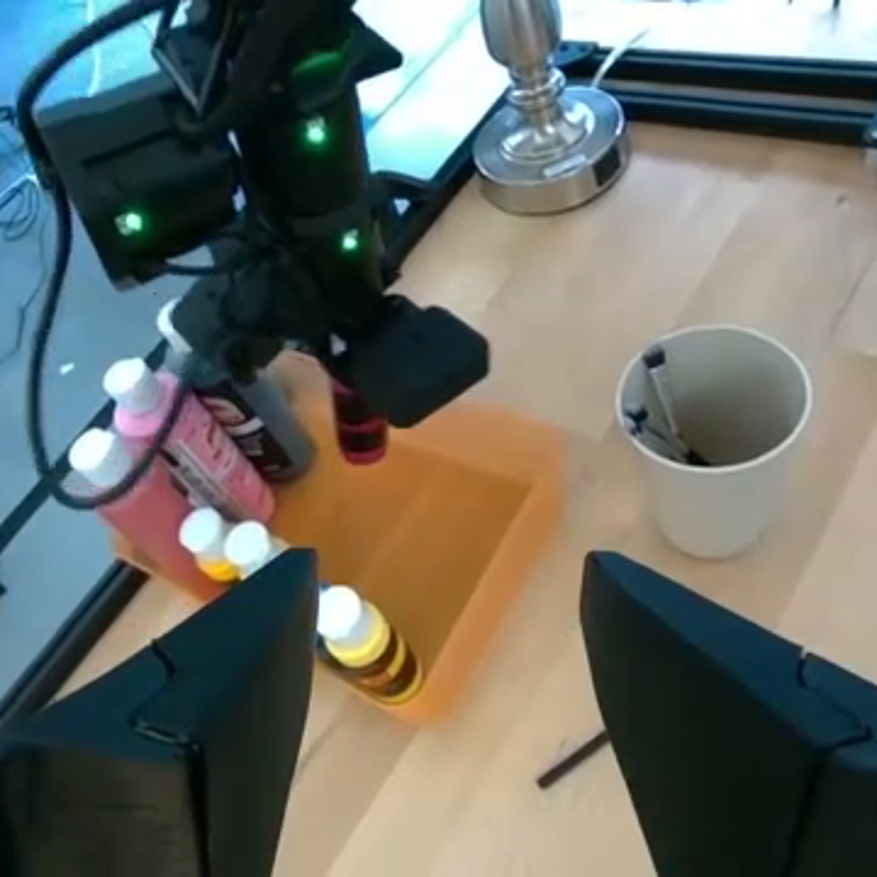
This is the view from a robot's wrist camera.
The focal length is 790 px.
Hit the cup sideways toward the nearest side edge of the frame. Which way is that, left or right?
Answer:
Right.
From the camera's perspective, is 'to the left of the magenta paint bottle at [208, 461]' a wrong description of where the cup is?
Answer:
Yes.
